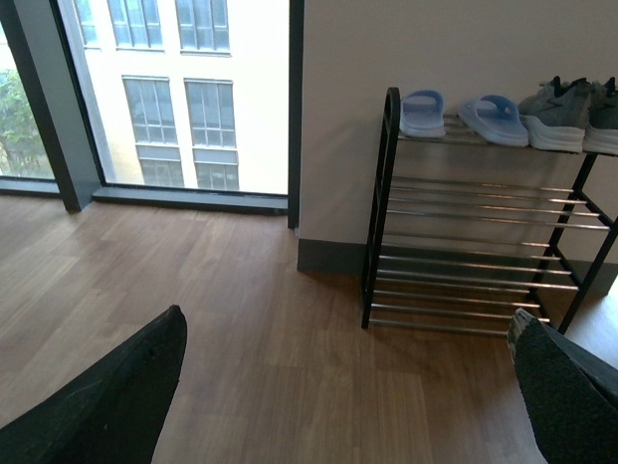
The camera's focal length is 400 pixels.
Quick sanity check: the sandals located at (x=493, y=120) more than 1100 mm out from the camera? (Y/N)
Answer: N
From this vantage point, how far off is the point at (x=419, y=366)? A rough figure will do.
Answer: Approximately 859 mm
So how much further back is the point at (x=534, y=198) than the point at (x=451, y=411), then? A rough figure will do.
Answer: Approximately 195 mm
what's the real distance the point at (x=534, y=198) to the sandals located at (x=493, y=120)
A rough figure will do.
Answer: Approximately 320 mm
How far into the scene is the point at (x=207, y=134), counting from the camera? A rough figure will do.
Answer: Approximately 1488 mm
